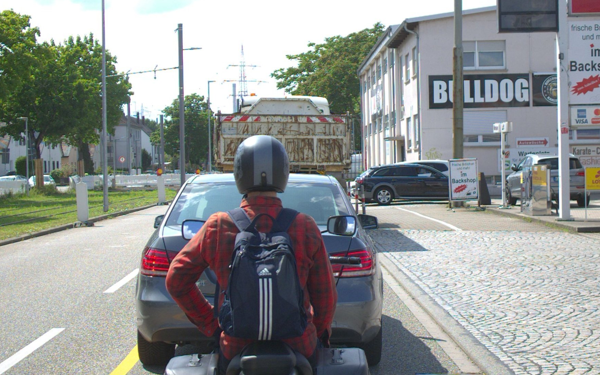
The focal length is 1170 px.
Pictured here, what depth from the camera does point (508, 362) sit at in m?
9.02

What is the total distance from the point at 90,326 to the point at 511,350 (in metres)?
4.09

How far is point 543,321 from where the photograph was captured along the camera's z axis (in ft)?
36.3

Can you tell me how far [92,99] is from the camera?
74662 millimetres

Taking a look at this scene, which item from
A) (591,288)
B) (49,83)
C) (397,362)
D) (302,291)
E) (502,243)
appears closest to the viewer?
(302,291)

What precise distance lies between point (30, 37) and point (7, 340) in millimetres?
51674

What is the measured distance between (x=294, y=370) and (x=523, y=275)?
439 inches

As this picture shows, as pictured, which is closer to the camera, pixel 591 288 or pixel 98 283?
pixel 591 288

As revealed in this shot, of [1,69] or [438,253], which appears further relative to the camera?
[1,69]

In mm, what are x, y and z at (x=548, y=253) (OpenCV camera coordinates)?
(3891, 1023, 18316)

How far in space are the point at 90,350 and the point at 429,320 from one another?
3743mm

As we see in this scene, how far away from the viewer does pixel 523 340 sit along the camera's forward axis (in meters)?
10.0

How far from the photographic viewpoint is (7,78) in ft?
191

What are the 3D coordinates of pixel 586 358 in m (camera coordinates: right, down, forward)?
(2.21, 1.31, 9.05)

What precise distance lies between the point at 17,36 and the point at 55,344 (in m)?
51.9

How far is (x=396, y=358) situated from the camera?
31.2ft

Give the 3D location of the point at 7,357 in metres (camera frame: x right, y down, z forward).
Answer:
(-2.36, 1.36, 9.46)

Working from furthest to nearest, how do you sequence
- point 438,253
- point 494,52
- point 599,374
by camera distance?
point 494,52
point 438,253
point 599,374

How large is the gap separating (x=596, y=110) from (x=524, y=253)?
7890mm

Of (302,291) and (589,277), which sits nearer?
(302,291)

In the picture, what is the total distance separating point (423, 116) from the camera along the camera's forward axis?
52668 millimetres

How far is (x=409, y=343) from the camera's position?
34.1 ft

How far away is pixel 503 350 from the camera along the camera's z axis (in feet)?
31.6
